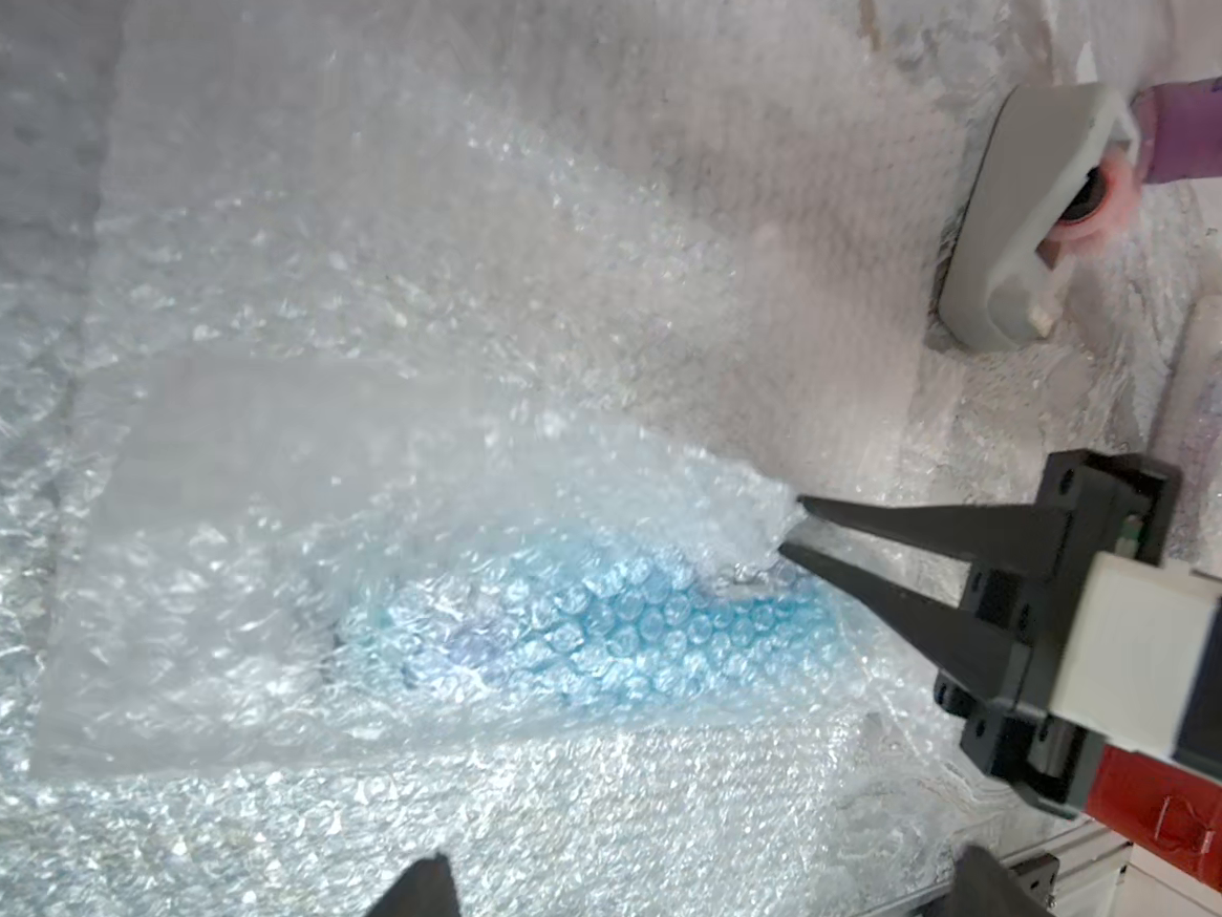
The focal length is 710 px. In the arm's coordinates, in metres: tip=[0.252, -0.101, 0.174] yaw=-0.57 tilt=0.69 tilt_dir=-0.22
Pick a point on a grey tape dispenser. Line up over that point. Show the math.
Grey tape dispenser: pixel (1019, 218)
Going straight down, the gripper lands at: (384, 552)
Error right in the image ≈ 0.284 m
Error up in the image ≈ 0.101 m
Image right, in the arm's axes = (cos(yaw), sin(yaw)) = (cos(-0.57), sin(-0.57)) = (0.842, -0.540)
Image up, in the arm's axes = (-sin(yaw), cos(yaw)) = (0.540, 0.842)
Move = error right · image right + error up · image up = 0.284 · (0.842, -0.540) + 0.101 · (0.540, 0.842) = (0.294, -0.068) m
Goal = tip + move = (0.252, -0.101) + (0.294, -0.068) = (0.546, -0.169) m
Distance to move = √(0.294² + (-0.068)²) = 0.302 m
Lined up before moving (within 0.02 m)? 0.302 ≥ 0.02, so no
